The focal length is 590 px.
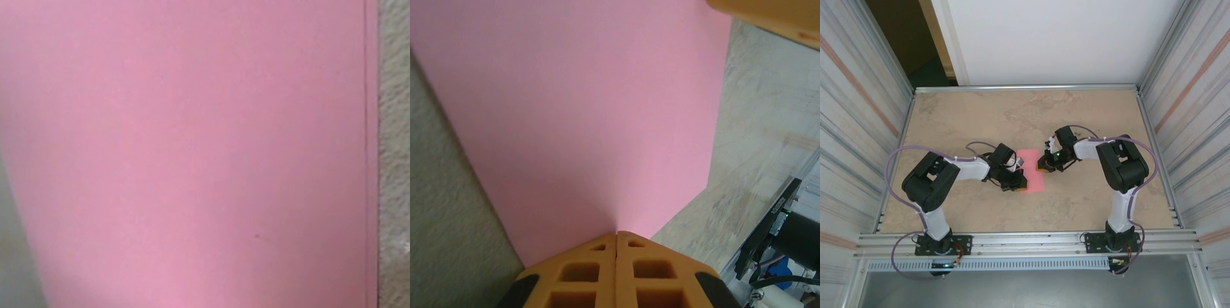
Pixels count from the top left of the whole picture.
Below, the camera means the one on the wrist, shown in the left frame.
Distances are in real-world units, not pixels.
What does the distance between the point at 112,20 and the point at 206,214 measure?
30mm

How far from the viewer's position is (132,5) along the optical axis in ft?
0.263

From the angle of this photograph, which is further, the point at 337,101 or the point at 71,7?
the point at 71,7

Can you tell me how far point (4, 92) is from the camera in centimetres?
12.9

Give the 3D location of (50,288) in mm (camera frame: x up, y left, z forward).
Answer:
(-34, 39, 149)

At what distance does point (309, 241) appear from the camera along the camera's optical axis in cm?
6.5

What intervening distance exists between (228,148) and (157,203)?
2.3 cm

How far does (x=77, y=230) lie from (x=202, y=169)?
0.052 m

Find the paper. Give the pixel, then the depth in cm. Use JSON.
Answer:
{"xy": [193, 136], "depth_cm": 7.8}

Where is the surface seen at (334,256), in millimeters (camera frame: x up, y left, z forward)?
(-11, -15, 64)

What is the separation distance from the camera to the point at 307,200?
0.064 m

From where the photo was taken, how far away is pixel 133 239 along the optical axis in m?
0.102

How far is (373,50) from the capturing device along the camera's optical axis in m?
0.053

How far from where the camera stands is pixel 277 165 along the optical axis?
0.066m

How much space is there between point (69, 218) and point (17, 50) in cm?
3.4

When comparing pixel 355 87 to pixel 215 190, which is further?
pixel 215 190

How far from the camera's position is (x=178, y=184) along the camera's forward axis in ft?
0.278
